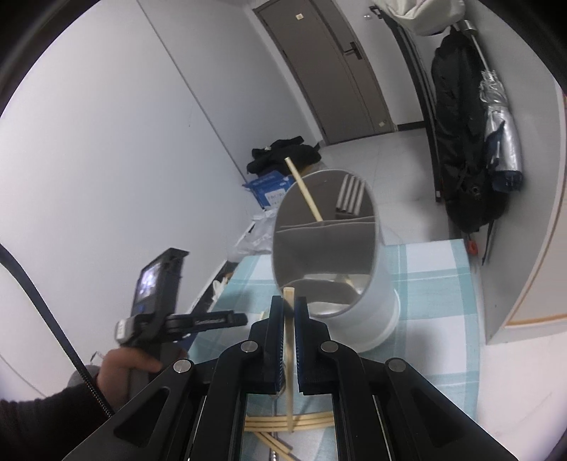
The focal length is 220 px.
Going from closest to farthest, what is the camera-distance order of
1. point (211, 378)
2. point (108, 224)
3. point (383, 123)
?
point (211, 378), point (108, 224), point (383, 123)

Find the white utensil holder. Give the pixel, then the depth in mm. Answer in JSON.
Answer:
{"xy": [372, 312], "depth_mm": 179}

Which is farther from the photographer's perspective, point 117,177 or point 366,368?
point 117,177

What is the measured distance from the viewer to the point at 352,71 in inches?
64.92

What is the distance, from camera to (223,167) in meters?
1.25

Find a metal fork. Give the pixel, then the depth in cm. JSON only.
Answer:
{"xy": [351, 195], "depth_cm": 18.4}

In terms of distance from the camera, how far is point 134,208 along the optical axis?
2.647 ft

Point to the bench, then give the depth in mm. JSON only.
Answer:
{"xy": [436, 280], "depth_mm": 240}

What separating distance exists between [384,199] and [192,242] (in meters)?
1.08

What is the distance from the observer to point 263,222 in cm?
127.0

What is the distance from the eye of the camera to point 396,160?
142.5cm

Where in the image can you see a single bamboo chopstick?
(290,355)

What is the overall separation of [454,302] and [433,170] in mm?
870

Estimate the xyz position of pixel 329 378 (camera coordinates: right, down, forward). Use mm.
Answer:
(15, 47, 67)

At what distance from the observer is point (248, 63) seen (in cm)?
143.6

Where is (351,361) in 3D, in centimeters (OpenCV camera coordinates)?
(2.2, 4.1, 6.9)

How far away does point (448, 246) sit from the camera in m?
0.26

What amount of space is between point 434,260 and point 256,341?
0.930ft

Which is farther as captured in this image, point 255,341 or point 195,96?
point 195,96

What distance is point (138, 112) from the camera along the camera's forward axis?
756mm

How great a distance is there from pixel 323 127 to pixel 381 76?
0.95m
